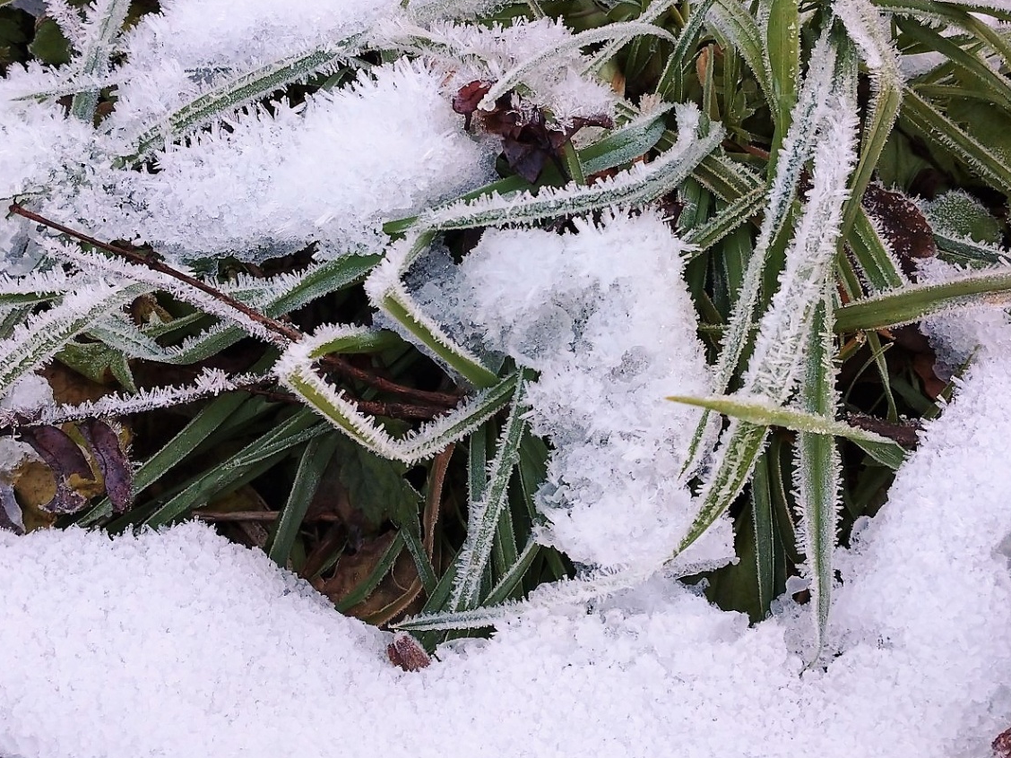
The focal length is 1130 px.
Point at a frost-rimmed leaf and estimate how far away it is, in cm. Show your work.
Position in the image: (785, 314)
Endpoints: (672, 557), (851, 90)
Span in pixels = √((851 − 672)² + (557 − 90)²) = 500 px
True span ≈ 10.2 cm
Distance = focal length × true span ÷ span in pixels = 1130 × 10.2 ÷ 500 = 23.1 cm
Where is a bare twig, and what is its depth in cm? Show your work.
Position in the image: (244, 310)
Endpoints: (12, 203), (453, 406)
Span in pixels = √((453 − 12)² + (406 − 203)²) = 485 px
True span ≈ 10.6 cm
Distance = focal length × true span ÷ span in pixels = 1130 × 10.6 ÷ 485 = 24.7 cm
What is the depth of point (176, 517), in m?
0.271
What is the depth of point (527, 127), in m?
0.246
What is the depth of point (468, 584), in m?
0.257
